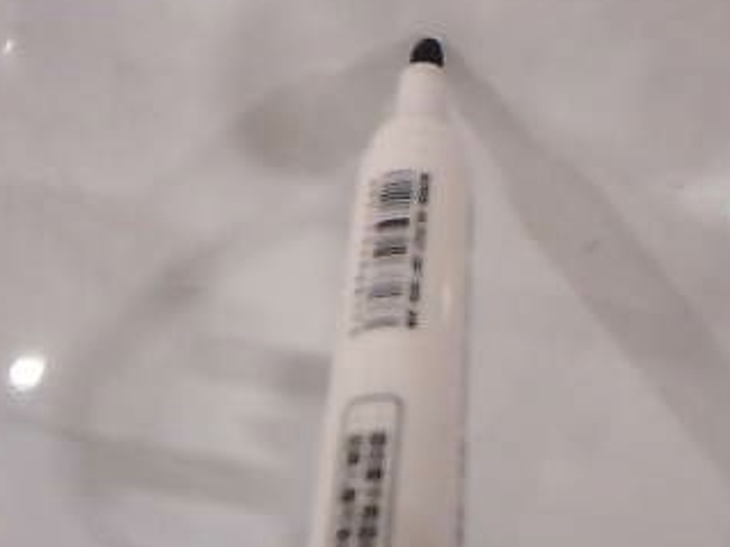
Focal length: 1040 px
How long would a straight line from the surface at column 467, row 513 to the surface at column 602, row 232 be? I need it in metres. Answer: 0.080 m
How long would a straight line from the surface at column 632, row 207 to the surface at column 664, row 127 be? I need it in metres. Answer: 0.014 m
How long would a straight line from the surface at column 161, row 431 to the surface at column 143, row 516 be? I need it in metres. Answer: 0.034 m
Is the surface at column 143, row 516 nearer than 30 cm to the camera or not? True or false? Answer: true
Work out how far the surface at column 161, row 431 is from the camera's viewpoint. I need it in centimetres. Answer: 22.6 cm
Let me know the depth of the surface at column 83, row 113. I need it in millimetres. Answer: 179 mm
